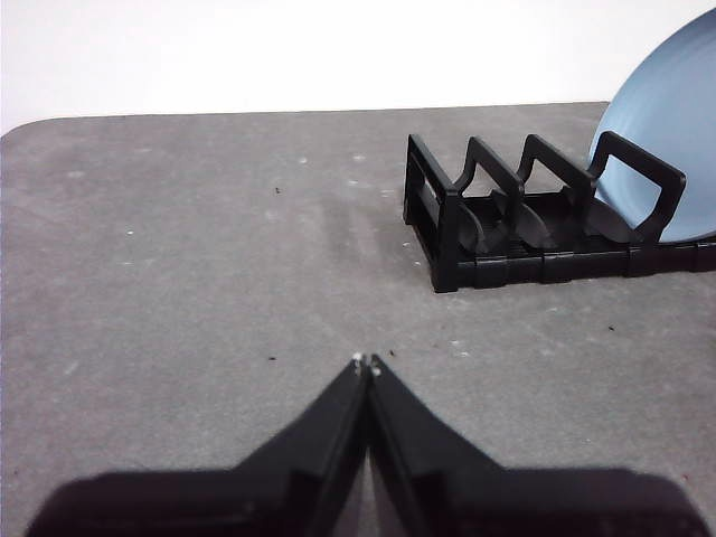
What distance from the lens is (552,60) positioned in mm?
778

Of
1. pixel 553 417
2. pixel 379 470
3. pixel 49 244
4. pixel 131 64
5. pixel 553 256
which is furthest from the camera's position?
pixel 131 64

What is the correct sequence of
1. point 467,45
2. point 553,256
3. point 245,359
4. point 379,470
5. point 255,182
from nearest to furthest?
point 379,470 → point 245,359 → point 553,256 → point 255,182 → point 467,45

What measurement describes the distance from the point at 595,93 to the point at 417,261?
593 mm

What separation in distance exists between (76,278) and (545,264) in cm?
34.2

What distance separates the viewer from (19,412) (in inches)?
10.53

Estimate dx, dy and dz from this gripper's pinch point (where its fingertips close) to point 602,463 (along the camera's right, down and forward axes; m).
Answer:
(0.114, 0.067, 0.114)

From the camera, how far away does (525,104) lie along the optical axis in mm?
804

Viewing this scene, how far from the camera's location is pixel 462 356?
0.310m

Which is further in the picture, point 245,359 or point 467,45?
point 467,45

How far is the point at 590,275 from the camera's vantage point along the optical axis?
0.384m

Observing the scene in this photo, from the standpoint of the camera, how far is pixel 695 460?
24.9cm

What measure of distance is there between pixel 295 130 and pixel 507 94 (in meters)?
0.349

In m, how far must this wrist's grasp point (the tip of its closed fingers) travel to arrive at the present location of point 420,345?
0.189

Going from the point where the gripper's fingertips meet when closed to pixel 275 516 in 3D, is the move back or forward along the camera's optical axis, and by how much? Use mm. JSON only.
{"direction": "back", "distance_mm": 81}

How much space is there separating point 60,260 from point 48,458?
0.197m

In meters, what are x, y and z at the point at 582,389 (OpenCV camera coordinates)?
(0.121, 0.068, 0.288)

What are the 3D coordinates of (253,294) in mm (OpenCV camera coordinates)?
(-80, 18, 360)

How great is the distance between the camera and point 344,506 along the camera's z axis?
9.2 cm

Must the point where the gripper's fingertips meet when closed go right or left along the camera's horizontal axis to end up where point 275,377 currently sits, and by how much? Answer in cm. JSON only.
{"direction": "left", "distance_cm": 5.2}

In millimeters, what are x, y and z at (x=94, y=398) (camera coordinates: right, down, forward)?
(-147, 70, 276)

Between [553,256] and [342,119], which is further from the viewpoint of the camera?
[342,119]

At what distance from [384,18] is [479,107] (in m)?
0.191

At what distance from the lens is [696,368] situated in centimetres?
30.4

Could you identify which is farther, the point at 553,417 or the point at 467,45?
the point at 467,45

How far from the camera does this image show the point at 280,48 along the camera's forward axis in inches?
28.10

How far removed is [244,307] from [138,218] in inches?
6.84
